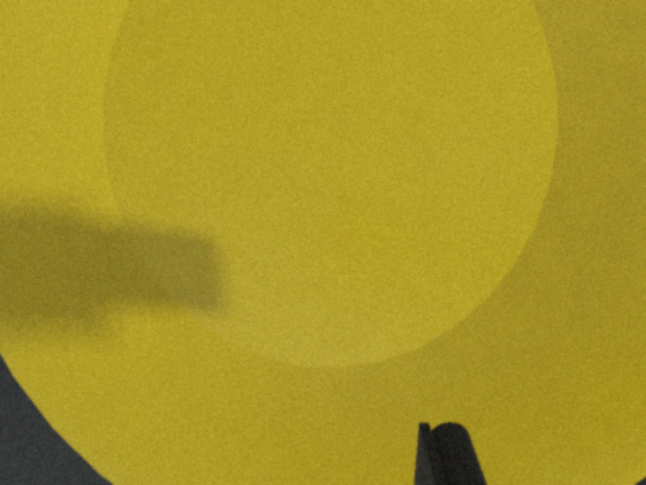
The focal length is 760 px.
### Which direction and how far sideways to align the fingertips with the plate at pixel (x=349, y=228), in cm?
right 3.2 centimeters

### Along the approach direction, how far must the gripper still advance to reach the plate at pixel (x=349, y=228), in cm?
about 6.8 centimeters

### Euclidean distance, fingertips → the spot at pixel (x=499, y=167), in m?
about 0.091 meters

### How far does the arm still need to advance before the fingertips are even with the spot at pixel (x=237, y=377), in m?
about 0.069 meters

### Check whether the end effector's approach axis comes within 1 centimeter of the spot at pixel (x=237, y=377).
nope

